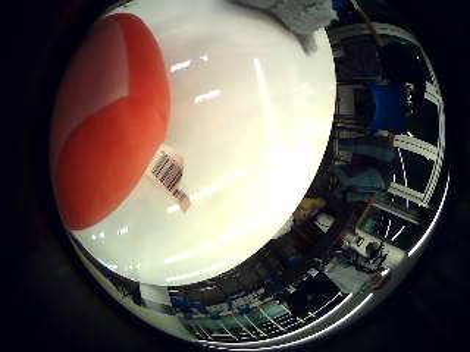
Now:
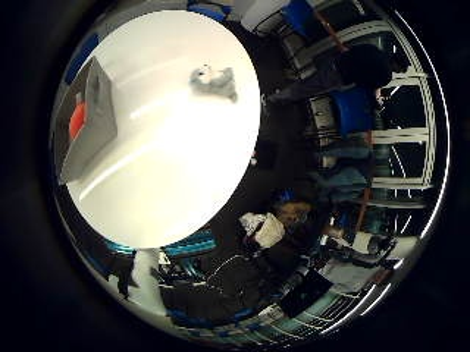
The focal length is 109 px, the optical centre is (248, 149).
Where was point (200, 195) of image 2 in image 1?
[230, 246]
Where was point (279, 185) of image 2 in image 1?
hidden
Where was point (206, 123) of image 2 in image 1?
[255, 82]
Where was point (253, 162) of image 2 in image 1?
hidden
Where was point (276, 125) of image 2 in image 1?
hidden
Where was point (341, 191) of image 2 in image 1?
[356, 190]
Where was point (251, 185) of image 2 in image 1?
hidden
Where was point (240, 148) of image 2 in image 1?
[312, 151]
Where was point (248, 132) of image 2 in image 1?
[325, 119]
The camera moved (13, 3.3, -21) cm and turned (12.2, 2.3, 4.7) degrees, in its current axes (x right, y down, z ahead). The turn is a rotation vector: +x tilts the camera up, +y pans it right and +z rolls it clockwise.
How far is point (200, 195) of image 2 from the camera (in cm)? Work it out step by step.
In image 1: (230, 246)
Lens distortion: too large to triangulate
Estimated depth ≈ 30.5 cm
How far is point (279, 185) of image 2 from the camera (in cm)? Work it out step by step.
In image 1: hidden, so can't triangulate
Estimated depth ≈ 142.9 cm
